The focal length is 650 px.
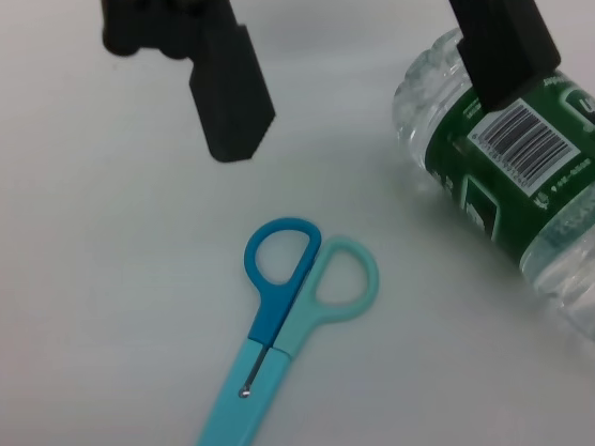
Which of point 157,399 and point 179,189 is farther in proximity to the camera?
point 179,189

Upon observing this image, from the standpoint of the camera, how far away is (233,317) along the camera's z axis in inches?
9.65

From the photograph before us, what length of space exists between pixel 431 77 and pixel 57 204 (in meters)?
0.163

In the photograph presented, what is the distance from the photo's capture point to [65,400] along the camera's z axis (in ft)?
0.755

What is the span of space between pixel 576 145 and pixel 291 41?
0.535 feet

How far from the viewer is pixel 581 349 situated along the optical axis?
9.19 inches

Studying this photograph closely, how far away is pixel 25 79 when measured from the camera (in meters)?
0.320

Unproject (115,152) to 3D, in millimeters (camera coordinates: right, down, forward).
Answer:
(-82, -32, 292)

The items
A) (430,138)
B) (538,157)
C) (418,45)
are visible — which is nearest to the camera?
(538,157)

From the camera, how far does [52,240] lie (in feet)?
0.878

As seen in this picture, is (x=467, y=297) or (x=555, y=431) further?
(x=467, y=297)

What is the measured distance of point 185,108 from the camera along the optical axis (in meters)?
0.305

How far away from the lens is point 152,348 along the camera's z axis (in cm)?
23.9

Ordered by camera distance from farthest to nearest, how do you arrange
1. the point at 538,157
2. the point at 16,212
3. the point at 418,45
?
the point at 418,45, the point at 16,212, the point at 538,157

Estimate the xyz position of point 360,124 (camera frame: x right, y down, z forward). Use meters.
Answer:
(0.028, -0.045, 0.295)

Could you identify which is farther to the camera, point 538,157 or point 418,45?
point 418,45

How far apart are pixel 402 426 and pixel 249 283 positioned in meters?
0.077

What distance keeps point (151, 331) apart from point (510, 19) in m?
0.166

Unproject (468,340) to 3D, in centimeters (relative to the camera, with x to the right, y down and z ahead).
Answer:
(6.2, 4.3, 23.7)

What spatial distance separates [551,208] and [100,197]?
0.180 meters

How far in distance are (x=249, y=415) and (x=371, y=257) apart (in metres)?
0.077

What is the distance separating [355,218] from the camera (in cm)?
26.7

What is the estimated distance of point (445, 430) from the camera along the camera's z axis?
220 mm
